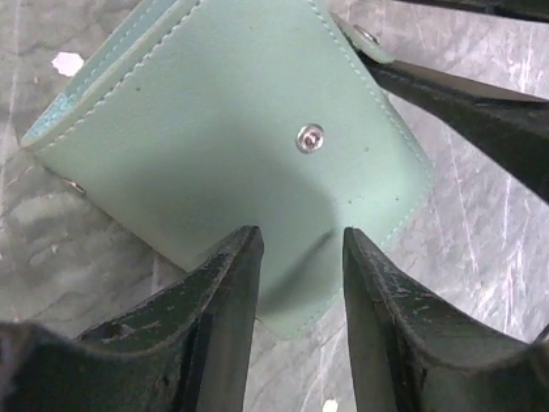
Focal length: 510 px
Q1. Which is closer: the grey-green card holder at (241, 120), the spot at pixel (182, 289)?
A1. The nearer one is the spot at pixel (182, 289).

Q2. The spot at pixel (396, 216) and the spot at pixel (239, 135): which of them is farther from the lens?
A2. The more distant is the spot at pixel (396, 216).

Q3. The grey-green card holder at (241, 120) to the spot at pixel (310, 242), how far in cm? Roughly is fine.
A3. Looks like 5 cm.

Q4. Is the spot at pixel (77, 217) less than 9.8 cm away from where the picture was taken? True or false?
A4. False

